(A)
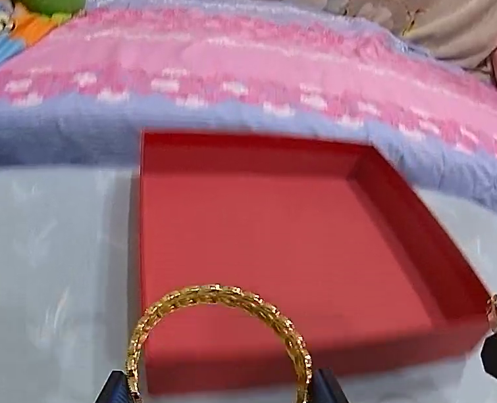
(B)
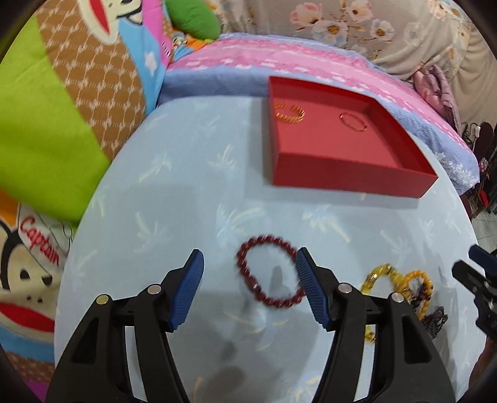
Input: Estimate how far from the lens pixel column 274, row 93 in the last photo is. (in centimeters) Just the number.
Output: 33.1
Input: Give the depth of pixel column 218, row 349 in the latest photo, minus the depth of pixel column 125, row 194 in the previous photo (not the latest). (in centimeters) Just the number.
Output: -24.9
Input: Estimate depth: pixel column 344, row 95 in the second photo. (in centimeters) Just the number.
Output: 31.5
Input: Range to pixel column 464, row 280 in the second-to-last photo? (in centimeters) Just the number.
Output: 27.7
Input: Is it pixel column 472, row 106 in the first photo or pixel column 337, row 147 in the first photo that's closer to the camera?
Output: pixel column 337, row 147 in the first photo
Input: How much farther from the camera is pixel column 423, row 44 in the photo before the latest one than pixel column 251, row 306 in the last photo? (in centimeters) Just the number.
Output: 101.7
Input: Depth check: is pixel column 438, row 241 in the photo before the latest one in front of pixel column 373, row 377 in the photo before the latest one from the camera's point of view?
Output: No
